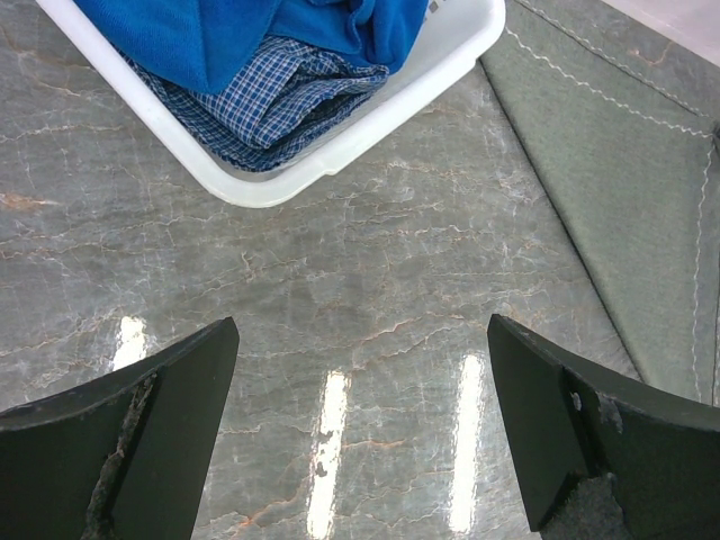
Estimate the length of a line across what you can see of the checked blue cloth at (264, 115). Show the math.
Real span ≈ 7.3 cm
Opposite edges: (255, 53), (272, 169)
Apparent span = √((272 - 255)² + (169 - 53)²) = 117 px
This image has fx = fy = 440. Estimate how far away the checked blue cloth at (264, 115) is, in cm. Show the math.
Depth = focal length × real span / apparent span = 440 × 7.3 / 117 = 27.5 cm
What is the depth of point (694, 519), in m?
0.06
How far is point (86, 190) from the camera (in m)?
0.30
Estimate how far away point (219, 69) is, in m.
0.27
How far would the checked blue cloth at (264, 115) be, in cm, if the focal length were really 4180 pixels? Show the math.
Depth = focal length × real span / apparent span = 4180 × 7.3 / 117 = 260.8 cm
